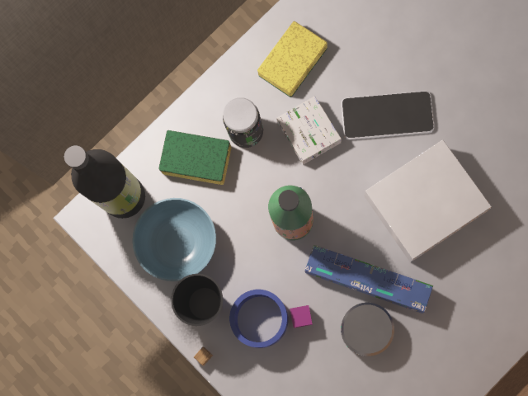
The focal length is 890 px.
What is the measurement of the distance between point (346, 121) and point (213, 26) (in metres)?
0.788

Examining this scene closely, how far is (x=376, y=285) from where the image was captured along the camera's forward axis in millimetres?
1426

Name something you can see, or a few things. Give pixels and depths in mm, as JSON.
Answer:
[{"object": "bottle", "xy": [291, 212], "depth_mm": 1324}]

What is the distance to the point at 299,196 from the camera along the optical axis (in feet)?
4.374

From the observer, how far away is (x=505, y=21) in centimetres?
153.1

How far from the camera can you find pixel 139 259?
4.763 ft

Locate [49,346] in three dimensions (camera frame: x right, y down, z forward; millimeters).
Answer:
(-508, 352, 2103)

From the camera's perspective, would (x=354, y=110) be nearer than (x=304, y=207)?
No

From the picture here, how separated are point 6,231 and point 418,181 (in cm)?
113.9

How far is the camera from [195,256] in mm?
1487

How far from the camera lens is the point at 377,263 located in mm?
1470

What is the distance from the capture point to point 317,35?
1.550m

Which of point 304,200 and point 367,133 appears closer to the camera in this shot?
point 304,200

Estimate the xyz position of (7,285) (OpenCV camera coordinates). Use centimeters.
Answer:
(-61.5, 20.9, 213.7)

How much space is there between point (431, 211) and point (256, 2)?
987 mm

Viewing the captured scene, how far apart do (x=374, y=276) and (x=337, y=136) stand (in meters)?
0.242

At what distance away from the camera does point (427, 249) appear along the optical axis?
55.98 inches
